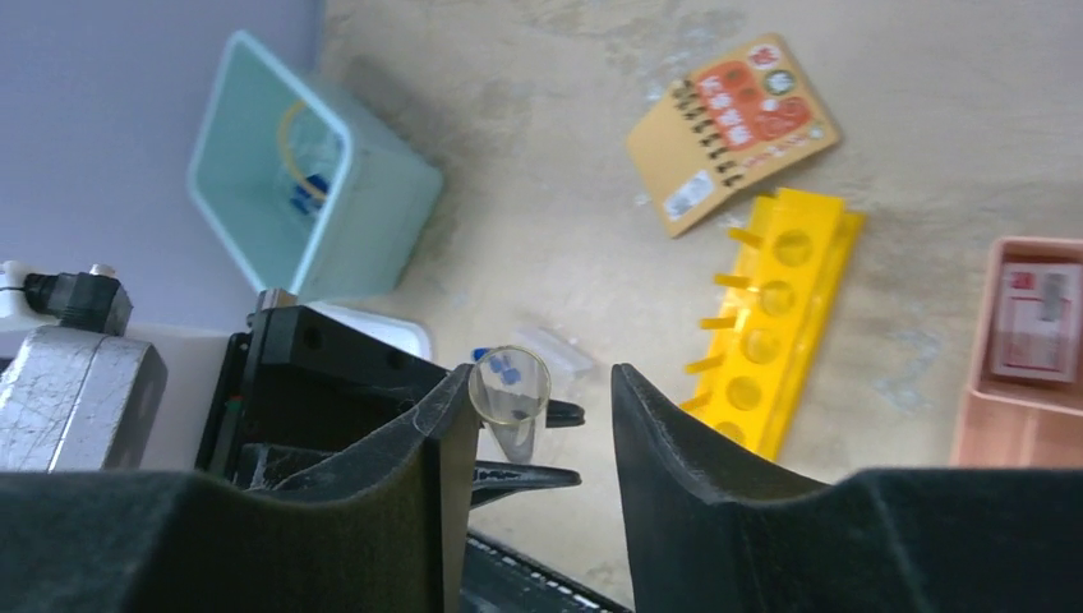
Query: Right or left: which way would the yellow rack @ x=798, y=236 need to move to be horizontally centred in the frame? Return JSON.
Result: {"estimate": "left"}
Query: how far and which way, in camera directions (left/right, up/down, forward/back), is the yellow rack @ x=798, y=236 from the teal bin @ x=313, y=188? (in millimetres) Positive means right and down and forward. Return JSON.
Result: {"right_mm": 461, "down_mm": 117, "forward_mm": -380}
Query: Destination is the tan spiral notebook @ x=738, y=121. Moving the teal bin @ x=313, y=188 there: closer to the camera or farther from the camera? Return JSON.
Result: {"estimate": "closer"}
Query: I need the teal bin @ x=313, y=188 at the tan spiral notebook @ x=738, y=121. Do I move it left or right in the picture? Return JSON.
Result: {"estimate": "right"}
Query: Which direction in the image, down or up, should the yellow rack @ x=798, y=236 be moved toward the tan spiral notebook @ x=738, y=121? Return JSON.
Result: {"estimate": "up"}
